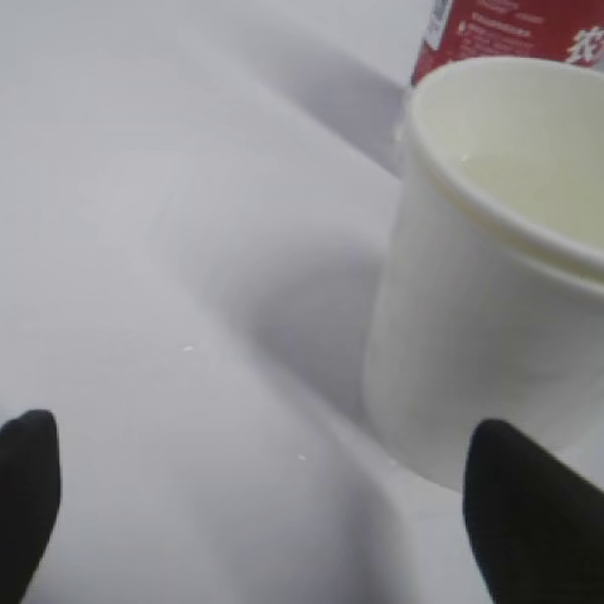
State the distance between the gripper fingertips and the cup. Approximately 5.3 centimeters
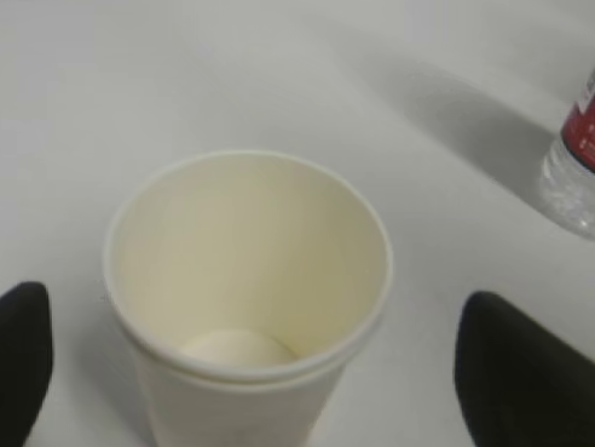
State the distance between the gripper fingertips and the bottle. Approximately 20.5 centimeters
